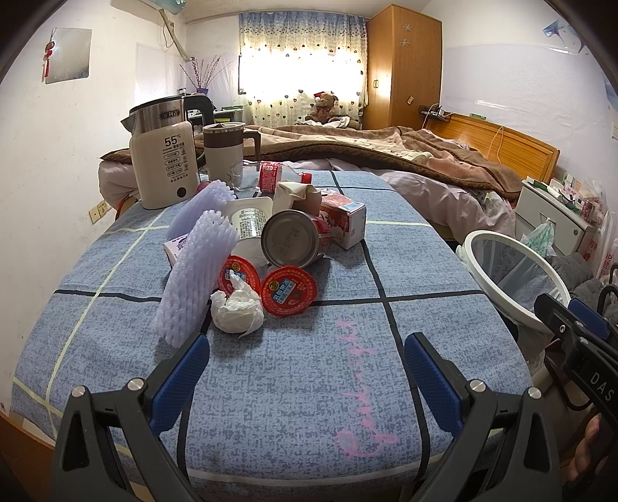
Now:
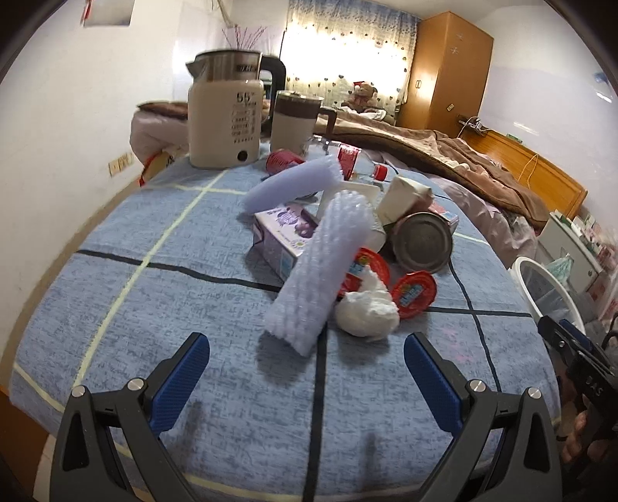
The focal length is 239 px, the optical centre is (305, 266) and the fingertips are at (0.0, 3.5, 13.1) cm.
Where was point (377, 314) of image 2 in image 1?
[228, 310]
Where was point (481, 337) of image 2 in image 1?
[392, 325]
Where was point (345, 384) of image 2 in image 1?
[214, 373]
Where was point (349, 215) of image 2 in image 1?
[204, 231]
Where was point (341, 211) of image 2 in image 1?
[198, 229]
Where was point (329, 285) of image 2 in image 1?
[191, 292]
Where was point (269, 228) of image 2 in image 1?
[172, 253]
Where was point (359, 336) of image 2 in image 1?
[230, 333]
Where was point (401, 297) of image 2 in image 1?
[274, 294]
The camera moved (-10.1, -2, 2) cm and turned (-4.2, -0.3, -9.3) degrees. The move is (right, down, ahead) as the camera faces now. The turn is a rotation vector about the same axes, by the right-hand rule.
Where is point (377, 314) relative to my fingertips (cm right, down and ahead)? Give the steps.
In image 1: (228, 310)
Lens distortion: small
With the camera's turn undone = (228, 310) rotated by (4.2, 0.3, 9.3) degrees = (225, 279)
Disparity in x = 225 - 377 = -152 px
Pixels from centre = 225 - 305 = -80 px
Depth = (focal length * move right - pixels from centre * move ahead) / disparity = (239 * (-10.1) - (-80) * 2) / (-152) = (-2413.9 - (-160)) / (-152) = -2253.9 / (-152) = 14.8 cm
Right of the camera ~ 4.7 cm
Down from the camera ~ 3.1 cm
From the fingertips = (right, down, depth) - fingertips = (4.7, 3.1, 14.8) - (0.0, 3.5, 13.1) = (4.7, -0.4, 1.7) cm
Between the fingers? no
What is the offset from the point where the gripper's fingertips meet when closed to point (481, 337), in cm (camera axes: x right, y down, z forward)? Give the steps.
In image 1: (392, 325)
Lens distortion: too large to triangulate
Depth by eye ~ 17.6 cm
Right of the camera ~ 17.0 cm
Down from the camera ~ 6.9 cm
From the fingertips = (right, down, depth) - fingertips = (17.0, 6.9, 17.6) - (0.0, 3.5, 13.1) = (17.0, 3.4, 4.5) cm
Between the fingers? no
